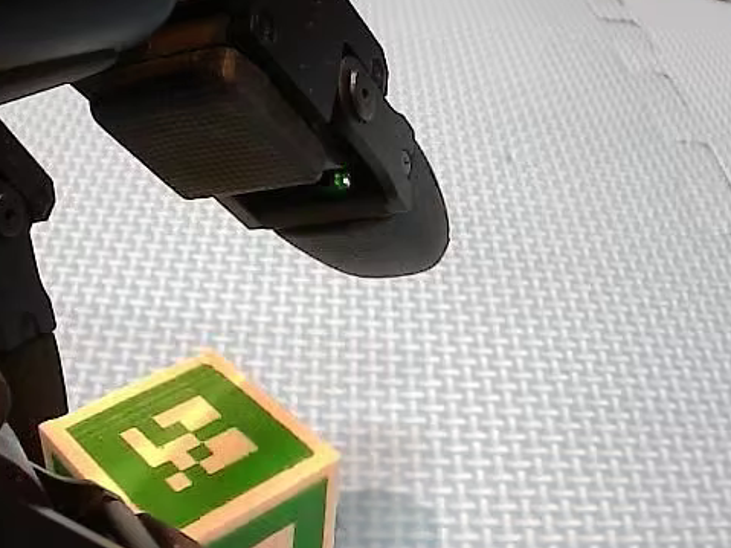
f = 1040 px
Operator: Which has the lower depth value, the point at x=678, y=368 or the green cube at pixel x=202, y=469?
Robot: The green cube at pixel x=202, y=469.
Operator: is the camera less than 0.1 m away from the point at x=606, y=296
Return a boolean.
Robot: False
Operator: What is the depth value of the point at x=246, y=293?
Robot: Approximately 0.24 m.
